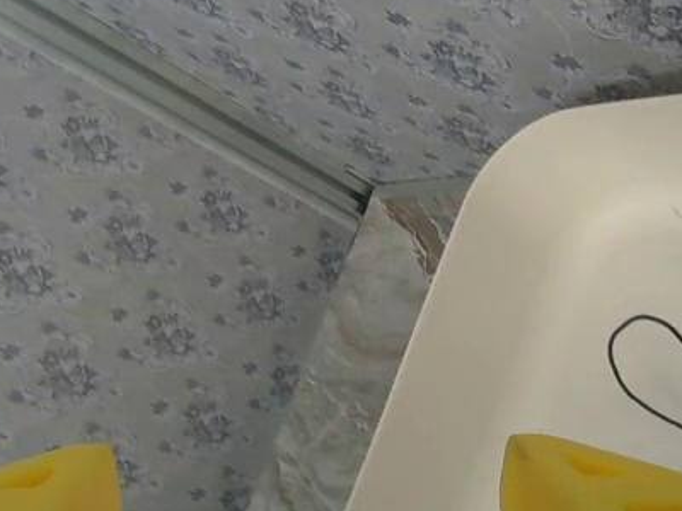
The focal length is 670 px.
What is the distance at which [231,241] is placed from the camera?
1.922 ft

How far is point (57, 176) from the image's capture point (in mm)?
507

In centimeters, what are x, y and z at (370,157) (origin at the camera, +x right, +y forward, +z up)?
(2.4, 56.0, 8.3)

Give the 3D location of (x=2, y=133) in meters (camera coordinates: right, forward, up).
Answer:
(-0.257, 0.484, 0.092)

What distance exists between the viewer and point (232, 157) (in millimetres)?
580

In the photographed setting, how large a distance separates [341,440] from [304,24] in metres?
0.28

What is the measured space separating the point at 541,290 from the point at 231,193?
310 millimetres

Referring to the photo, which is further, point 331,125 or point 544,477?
point 331,125

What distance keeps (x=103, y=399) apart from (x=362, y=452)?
222 millimetres

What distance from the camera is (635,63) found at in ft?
1.01

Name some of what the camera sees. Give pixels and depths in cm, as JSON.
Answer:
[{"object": "wallpapered wall", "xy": [70, 137], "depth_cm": 51.1}]

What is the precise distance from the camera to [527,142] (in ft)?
1.08

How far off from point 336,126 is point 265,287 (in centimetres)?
17.0

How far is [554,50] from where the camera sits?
0.32 m

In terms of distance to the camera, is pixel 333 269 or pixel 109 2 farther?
pixel 333 269

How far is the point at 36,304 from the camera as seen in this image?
1.651ft

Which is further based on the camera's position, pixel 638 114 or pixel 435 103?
pixel 435 103

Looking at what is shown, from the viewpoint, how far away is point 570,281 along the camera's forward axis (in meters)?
0.36
